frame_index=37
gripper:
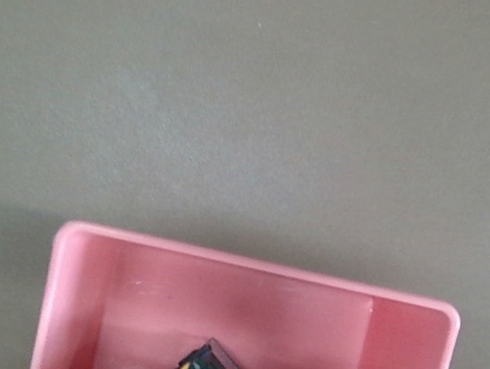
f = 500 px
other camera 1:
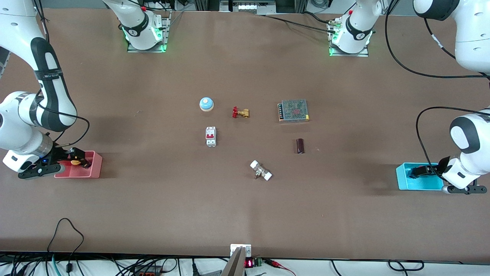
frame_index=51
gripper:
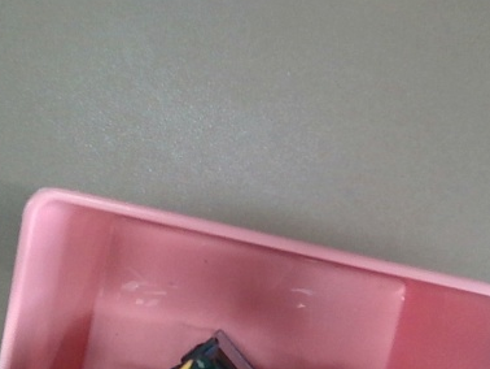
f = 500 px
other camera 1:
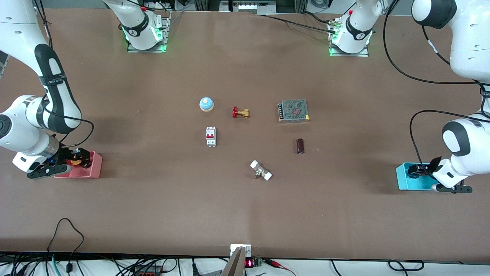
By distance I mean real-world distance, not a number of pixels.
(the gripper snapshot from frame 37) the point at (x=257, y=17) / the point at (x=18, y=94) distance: 11.6cm
